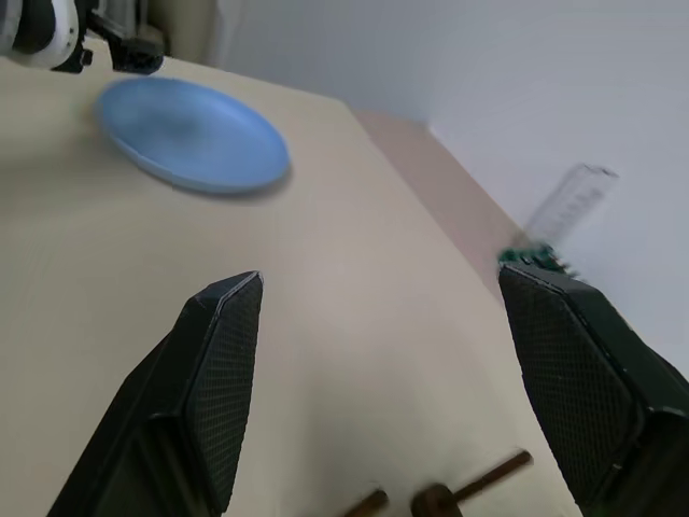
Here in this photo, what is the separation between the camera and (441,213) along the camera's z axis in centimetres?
60.9

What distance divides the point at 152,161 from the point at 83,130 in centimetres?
6.8

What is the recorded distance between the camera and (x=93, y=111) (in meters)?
0.426

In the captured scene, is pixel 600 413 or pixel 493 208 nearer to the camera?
pixel 600 413

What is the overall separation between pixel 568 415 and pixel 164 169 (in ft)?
1.271

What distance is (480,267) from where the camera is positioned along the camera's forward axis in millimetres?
544

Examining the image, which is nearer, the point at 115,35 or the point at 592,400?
the point at 592,400

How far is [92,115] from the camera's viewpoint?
16.52 inches

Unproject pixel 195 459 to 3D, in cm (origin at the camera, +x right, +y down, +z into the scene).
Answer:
(-2.1, 3.0, 6.2)

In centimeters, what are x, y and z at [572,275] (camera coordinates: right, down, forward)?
(33.3, 2.4, 60.1)

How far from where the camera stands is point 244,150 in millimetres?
496

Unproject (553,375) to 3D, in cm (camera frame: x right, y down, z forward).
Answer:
(3.9, 2.1, 7.7)

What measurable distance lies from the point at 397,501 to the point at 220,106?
46.7cm

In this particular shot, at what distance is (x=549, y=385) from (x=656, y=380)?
0.069 feet

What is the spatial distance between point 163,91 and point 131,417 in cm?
51.3

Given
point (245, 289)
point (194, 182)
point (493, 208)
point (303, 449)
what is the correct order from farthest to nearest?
point (493, 208) > point (194, 182) > point (303, 449) > point (245, 289)

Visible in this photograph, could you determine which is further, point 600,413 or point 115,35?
point 115,35

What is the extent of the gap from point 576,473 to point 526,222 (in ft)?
2.116

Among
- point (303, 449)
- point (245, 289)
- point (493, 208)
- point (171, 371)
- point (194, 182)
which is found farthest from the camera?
point (493, 208)

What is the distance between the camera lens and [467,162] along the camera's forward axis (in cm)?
74.7

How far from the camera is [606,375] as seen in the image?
62 mm

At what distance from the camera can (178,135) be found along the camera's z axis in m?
0.462

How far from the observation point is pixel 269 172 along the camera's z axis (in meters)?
0.476
